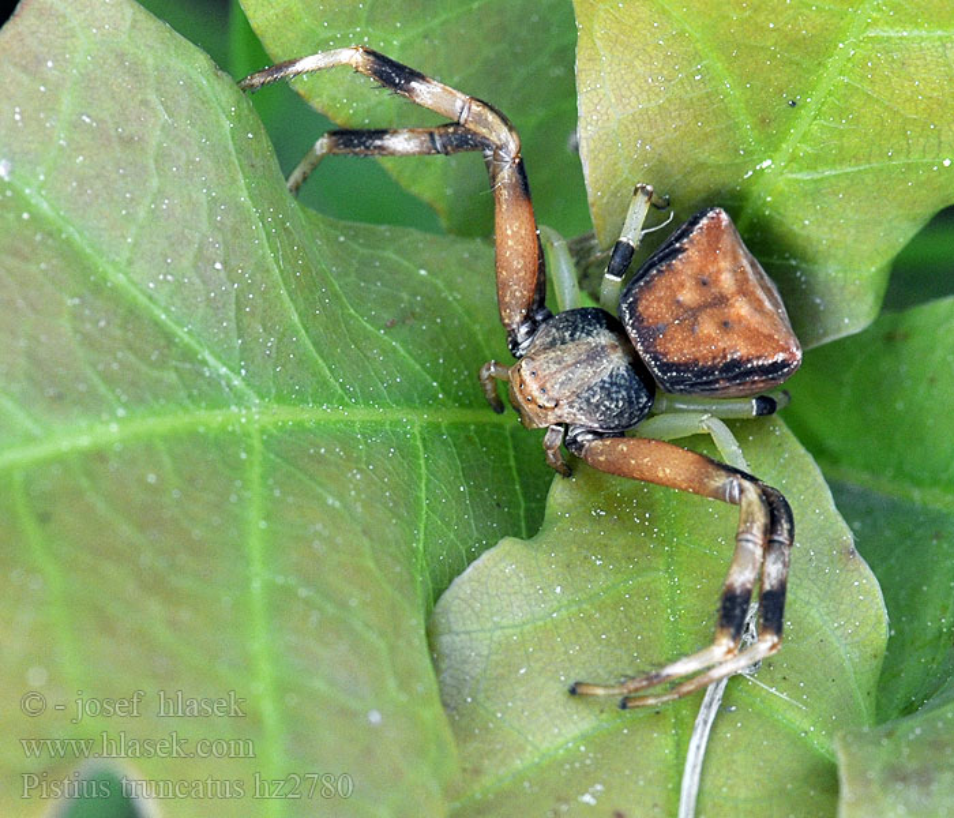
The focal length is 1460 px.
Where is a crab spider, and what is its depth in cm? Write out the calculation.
Pixel: (616, 357)
Endpoints: (360, 47), (780, 641)
Size in the image = sqrt((780 - 360)^2 + (641 - 47)^2) = 727 px
True size ≈ 1.6 cm
Depth = focal length * true size / size in the image = 1460 * 1.6 / 727 = 3.2 cm
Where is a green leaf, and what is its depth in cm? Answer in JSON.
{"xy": [635, 625], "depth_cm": 3.0}
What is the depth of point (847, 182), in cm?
3.2
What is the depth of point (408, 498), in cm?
3.0
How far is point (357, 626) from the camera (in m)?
0.026
